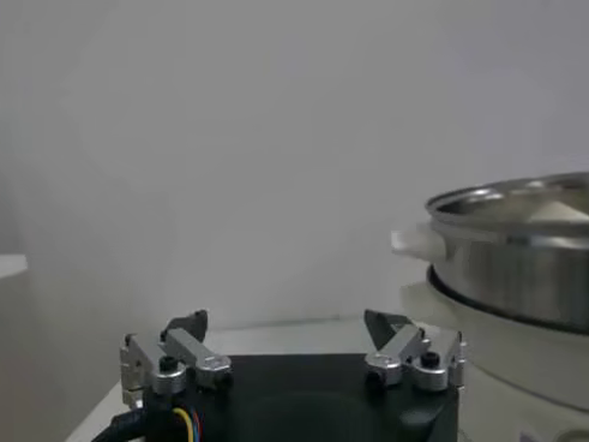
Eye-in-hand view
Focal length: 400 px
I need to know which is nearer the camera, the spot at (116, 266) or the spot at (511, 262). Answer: the spot at (511, 262)
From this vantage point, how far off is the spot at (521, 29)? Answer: around 59.9cm
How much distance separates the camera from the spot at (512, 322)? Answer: around 28.0cm
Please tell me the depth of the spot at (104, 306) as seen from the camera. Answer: around 72.0cm
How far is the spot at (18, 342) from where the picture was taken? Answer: around 74.5cm
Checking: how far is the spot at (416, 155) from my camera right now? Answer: around 64.0cm
